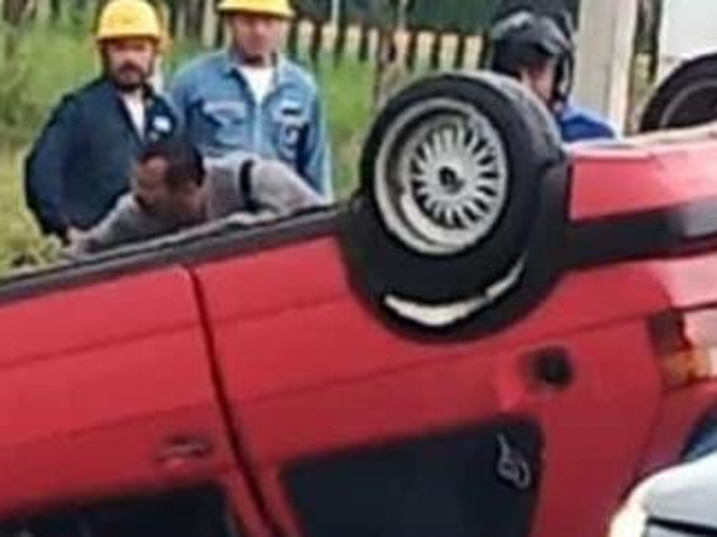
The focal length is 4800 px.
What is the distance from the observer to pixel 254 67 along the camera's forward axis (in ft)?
46.3

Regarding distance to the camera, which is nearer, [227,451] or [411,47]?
[227,451]

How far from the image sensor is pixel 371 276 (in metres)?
11.6

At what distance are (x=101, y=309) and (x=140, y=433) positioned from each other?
331 millimetres

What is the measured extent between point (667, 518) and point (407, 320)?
6.70 feet

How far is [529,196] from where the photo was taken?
37.4ft

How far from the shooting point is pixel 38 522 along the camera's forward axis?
12.1 meters

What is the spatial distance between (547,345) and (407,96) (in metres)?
0.70

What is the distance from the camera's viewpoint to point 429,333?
11.6 m

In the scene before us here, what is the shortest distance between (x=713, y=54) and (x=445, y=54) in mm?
7283

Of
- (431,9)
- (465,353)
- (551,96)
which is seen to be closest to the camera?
(465,353)

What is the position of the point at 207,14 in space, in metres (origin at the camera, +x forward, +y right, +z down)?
(21.97, -0.69, -1.16)

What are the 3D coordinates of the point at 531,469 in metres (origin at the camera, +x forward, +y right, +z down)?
(11.74, 0.42, 0.49)

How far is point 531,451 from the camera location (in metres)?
11.7

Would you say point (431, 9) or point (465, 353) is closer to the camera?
point (465, 353)

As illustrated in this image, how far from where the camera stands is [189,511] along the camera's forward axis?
39.6ft

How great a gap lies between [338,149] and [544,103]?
5.31 meters

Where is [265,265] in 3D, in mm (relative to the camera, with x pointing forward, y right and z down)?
(11710, -227, -8)

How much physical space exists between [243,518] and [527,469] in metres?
0.75

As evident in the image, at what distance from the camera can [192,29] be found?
22193 mm

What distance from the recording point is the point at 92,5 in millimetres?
22860

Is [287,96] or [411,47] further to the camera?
[411,47]

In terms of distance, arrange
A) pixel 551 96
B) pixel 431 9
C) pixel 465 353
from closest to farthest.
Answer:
pixel 465 353 < pixel 551 96 < pixel 431 9
